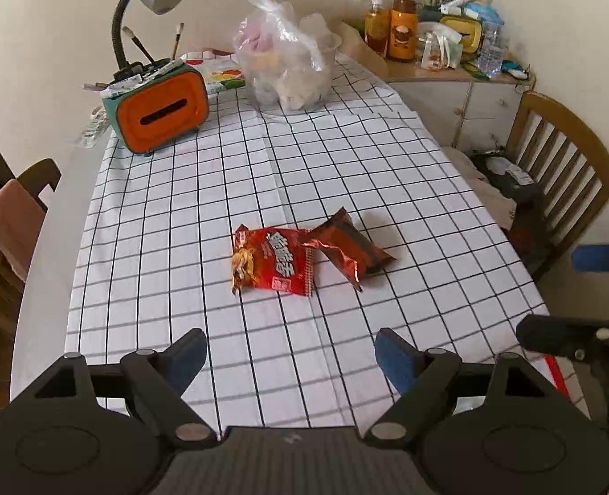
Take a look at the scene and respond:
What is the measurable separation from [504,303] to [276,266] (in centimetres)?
31.4

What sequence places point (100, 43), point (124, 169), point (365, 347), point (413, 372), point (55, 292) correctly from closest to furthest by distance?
point (413, 372) → point (365, 347) → point (55, 292) → point (124, 169) → point (100, 43)

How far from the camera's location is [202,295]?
0.415 meters

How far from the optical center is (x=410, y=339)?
0.373 m

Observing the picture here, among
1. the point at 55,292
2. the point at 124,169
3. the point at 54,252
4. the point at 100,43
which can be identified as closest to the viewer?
the point at 55,292

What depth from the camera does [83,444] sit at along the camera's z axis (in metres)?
0.046

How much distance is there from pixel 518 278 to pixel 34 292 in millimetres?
754

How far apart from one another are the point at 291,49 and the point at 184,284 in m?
0.435

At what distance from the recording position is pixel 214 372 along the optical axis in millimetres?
353

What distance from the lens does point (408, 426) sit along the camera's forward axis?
0.199ft

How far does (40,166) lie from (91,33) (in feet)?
1.383

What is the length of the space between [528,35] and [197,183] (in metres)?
1.148

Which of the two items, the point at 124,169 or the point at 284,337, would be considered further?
the point at 124,169

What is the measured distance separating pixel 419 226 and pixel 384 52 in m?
0.612

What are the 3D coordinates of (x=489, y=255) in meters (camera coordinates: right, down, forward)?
(0.275, 0.011, 0.442)

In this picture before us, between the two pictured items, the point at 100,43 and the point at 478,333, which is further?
the point at 100,43

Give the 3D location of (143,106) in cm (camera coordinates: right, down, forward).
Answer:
(-29.2, -26.2, 52.5)

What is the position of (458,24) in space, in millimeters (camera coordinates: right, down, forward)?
(488, -697, 792)

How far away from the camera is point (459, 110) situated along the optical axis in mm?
869

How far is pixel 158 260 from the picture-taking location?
449mm

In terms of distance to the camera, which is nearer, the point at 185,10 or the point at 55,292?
the point at 55,292

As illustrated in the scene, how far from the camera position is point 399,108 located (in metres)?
0.688

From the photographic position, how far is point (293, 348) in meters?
0.372
